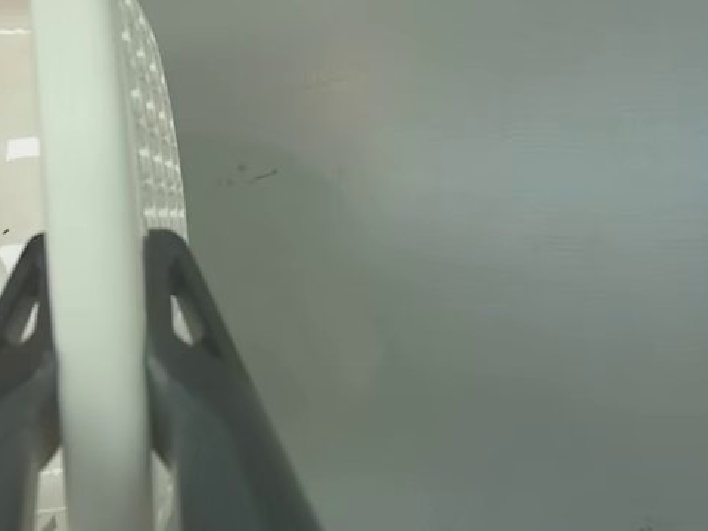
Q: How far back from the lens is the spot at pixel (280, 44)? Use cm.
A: Looks like 33.8 centimeters.
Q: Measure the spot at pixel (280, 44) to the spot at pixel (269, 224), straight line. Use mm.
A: Roughly 83 millimeters in a straight line.
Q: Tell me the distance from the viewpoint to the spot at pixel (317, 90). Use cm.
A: Its depth is about 33.8 centimeters.
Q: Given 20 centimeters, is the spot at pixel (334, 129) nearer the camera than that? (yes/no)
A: No.
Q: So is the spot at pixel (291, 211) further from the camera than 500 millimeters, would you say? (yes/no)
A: No.
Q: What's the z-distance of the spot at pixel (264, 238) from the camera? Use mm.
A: Roughly 342 millimeters from the viewpoint.
